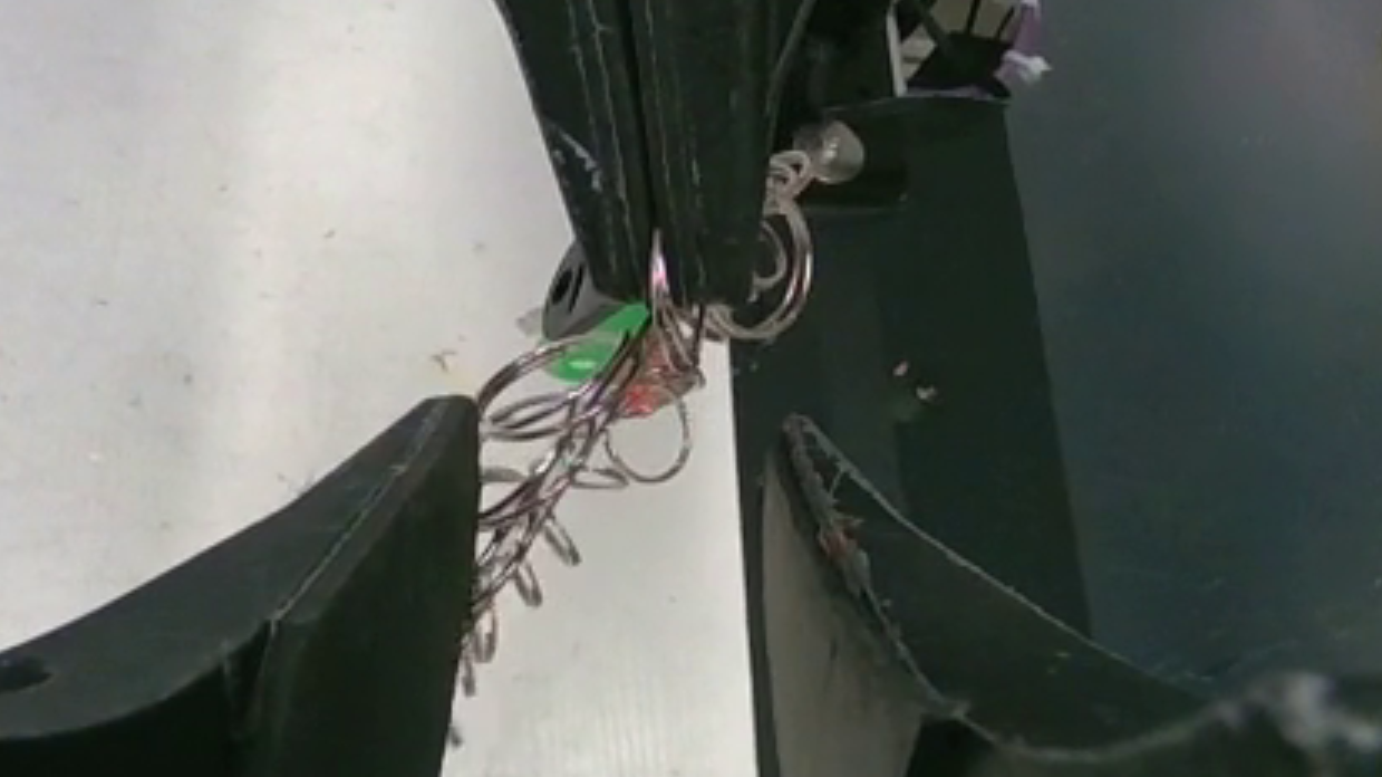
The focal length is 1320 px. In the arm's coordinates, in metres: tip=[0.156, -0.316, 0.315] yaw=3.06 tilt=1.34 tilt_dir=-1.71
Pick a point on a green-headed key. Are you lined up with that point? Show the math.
Green-headed key: at (583, 356)
Spot straight below the gripper: (422, 742)
Offset right in the image ≈ -0.001 m
Offset up in the image ≈ 0.015 m
Image right, in the arm's axes = (cos(yaw), sin(yaw)) = (cos(3.06), sin(3.06)) = (-0.997, 0.082)
Image up, in the arm's axes = (-sin(yaw), cos(yaw)) = (-0.082, -0.997)
Move = offset right × image right + offset up × image up = -0.001 × (-0.997, 0.082) + 0.015 × (-0.082, -0.997) = (0.000, -0.015) m
New position = tip + move = (0.156, -0.316) + (0.000, -0.015) = (0.156, -0.331) m
Distance to move = √(0.000² + (-0.015)²) = 0.015 m
Lined up (within 0.02 m)? 0.015 < 0.02, so yes
